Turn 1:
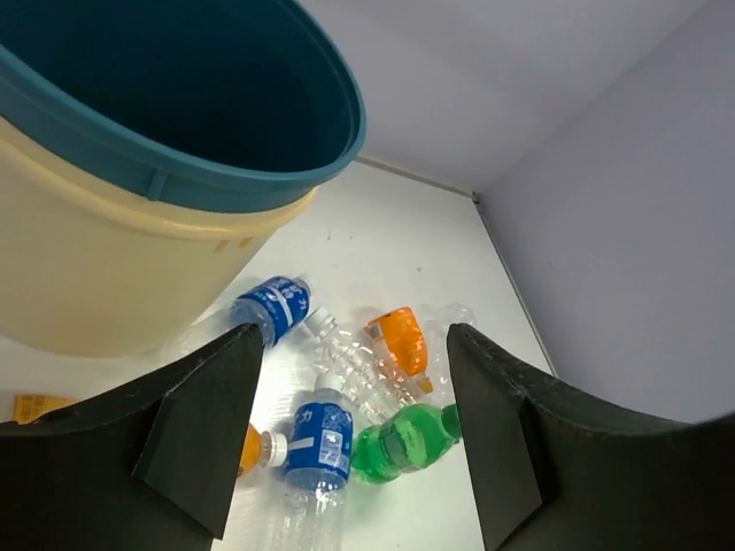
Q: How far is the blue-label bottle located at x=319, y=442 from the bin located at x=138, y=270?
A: Best guess: 23.8 cm.
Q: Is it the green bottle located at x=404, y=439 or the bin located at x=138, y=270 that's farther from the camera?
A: The green bottle, it's more distant.
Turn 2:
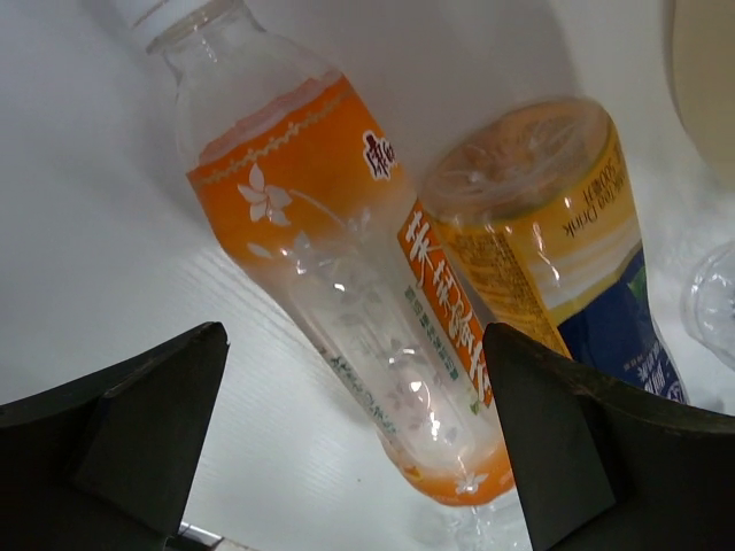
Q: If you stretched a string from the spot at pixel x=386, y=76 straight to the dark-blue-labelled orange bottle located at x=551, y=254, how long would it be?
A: Around 8.5 cm.
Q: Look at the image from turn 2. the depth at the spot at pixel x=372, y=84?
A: About 16.0 cm from the camera.
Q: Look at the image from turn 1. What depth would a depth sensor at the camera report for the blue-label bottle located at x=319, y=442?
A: It's about 42.5 cm away.
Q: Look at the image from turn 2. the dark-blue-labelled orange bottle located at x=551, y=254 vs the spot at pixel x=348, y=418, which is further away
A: The spot at pixel x=348, y=418 is the more distant one.
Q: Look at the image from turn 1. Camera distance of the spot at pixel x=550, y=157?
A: 95.9 cm from the camera.
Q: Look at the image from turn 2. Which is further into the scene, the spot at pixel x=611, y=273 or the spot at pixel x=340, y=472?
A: The more distant is the spot at pixel x=340, y=472.
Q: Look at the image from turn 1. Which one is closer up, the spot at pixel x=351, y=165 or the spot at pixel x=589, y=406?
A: Should be the spot at pixel x=589, y=406.
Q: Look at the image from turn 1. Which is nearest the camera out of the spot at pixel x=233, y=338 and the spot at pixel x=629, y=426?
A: The spot at pixel x=629, y=426, I think.
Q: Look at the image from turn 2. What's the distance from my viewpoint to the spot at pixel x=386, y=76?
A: The spot at pixel x=386, y=76 sits about 16.0 cm away.
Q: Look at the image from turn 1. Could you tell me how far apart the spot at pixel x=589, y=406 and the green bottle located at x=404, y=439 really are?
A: Approximately 38.8 cm.
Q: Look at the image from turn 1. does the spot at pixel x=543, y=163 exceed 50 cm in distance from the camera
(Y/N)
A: Y
